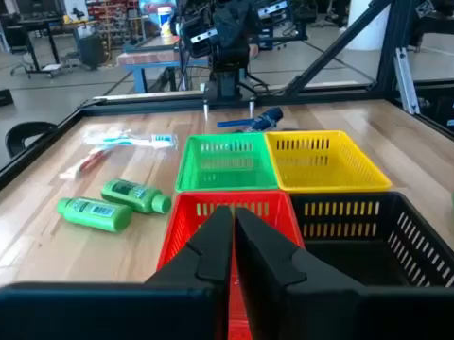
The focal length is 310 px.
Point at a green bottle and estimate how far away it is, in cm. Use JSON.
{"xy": [135, 195], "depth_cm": 39.1}
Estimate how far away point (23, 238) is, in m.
0.369
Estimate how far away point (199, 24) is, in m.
0.543
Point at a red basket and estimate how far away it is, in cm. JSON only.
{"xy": [268, 203], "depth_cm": 31.2}
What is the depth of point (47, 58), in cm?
459.5
